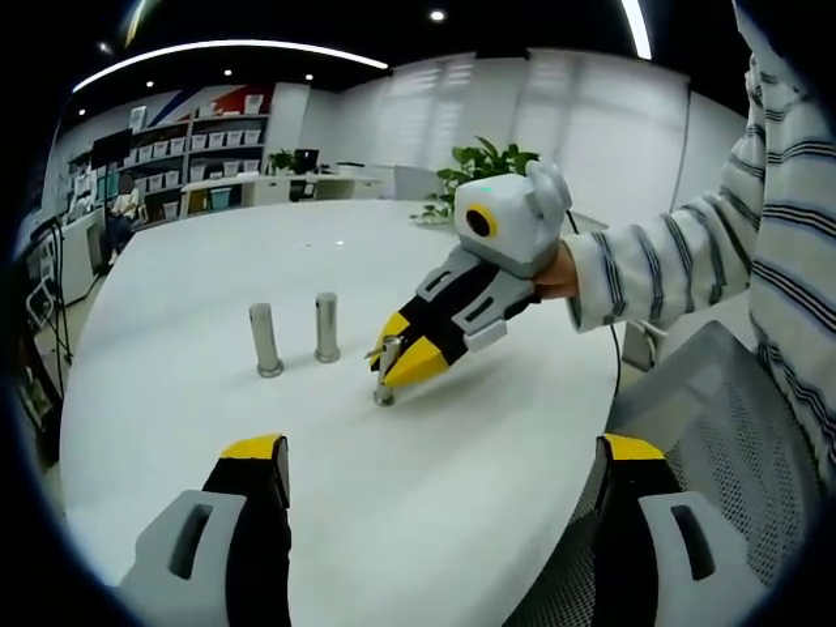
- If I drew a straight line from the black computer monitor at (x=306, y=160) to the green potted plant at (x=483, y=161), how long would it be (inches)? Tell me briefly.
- Roughly 129.1 in in a straight line.
